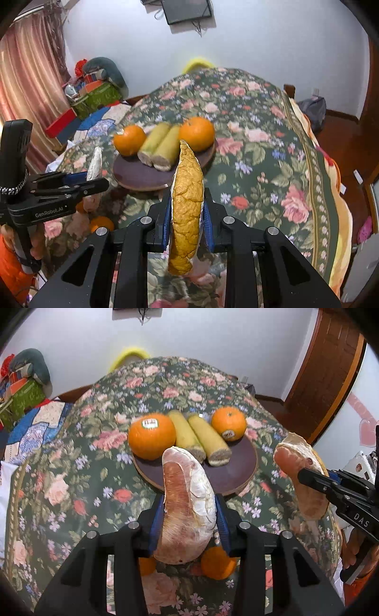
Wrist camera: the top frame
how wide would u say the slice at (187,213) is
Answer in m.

It measures about 0.019 m.

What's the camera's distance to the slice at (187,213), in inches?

It's roughly 3.4 in from the lens.

